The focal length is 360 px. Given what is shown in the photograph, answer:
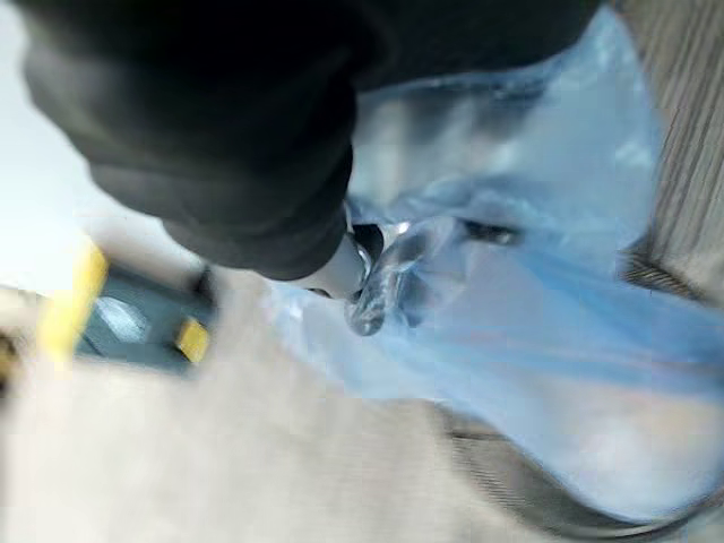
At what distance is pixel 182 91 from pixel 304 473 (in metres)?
0.75

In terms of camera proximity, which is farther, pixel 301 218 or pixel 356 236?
pixel 356 236

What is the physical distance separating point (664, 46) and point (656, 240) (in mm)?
333

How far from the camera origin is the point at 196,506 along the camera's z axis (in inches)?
33.66

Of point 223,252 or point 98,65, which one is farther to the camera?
point 223,252

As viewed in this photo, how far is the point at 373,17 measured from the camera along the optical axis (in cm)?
4.7

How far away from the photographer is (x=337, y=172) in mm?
65

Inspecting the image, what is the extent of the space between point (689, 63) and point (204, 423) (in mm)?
1203

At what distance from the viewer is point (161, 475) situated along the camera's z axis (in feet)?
3.24

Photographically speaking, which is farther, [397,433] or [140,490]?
[140,490]

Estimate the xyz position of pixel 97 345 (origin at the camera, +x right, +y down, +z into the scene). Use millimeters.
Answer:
(-757, 177, 1090)

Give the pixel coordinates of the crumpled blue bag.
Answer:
(543,282)

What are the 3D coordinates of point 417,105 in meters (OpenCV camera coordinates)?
(0.022, -0.055, 0.107)

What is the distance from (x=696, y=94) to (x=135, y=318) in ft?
4.59

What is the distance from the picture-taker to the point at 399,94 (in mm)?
100

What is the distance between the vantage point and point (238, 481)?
2.607ft

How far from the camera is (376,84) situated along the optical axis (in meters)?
0.06

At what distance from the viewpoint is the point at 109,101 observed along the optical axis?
3.9 centimetres
